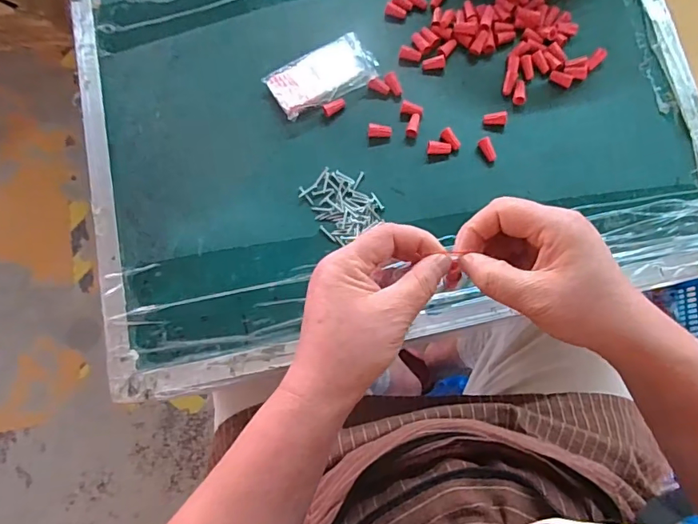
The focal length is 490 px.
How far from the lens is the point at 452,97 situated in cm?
49.2

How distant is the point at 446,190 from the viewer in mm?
466

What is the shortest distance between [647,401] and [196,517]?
273mm

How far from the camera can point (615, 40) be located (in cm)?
49.2

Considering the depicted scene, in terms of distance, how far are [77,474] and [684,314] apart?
4.795 feet

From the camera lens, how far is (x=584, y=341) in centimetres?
27.4

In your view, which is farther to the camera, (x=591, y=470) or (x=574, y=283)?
(x=591, y=470)

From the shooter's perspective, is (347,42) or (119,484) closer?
(347,42)

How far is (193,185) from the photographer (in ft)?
1.577

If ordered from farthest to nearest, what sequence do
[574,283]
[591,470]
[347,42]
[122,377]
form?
1. [347,42]
2. [122,377]
3. [591,470]
4. [574,283]

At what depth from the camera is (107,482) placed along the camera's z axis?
1.149 metres

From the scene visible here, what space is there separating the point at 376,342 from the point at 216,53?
38.1cm

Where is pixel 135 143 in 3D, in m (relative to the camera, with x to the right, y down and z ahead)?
(-0.209, -0.117, 0.504)

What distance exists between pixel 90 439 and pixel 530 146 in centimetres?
115.2

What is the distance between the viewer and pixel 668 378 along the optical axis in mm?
266

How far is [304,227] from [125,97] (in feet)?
0.752

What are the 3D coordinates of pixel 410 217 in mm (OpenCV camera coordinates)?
(59, -43, 462)

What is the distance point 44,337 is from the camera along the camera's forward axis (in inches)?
49.01

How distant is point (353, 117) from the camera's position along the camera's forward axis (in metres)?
0.488

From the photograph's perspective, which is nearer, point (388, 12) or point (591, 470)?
point (591, 470)

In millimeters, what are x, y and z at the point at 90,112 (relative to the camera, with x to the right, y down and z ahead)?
(-254, -148, 508)

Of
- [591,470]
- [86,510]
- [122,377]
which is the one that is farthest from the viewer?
[86,510]

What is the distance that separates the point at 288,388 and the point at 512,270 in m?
0.149
